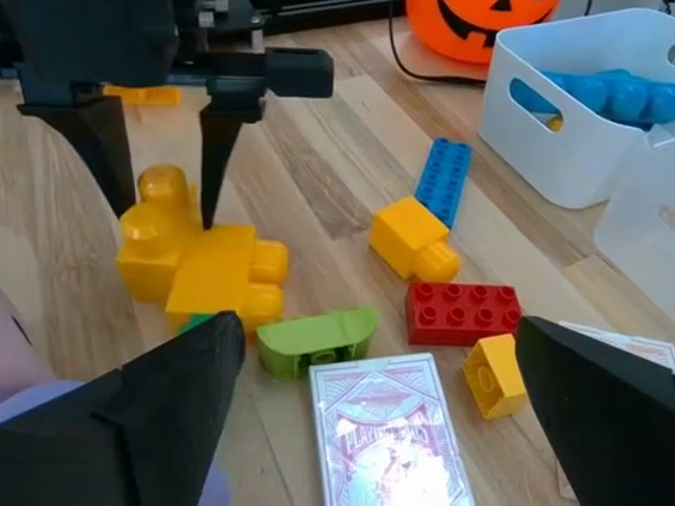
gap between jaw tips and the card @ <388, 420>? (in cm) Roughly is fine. 13
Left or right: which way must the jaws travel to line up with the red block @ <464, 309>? right
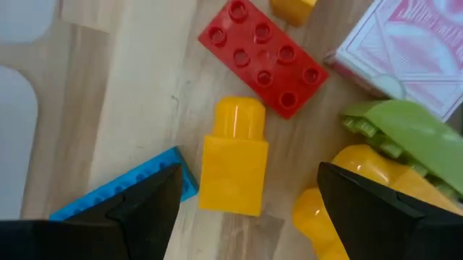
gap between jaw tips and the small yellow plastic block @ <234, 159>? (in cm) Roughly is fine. 1
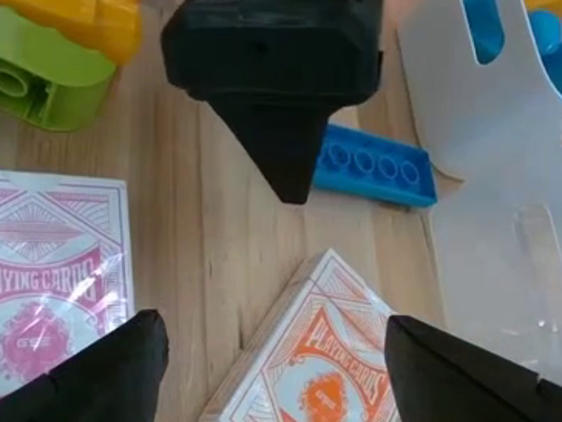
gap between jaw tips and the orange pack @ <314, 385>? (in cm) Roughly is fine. 9
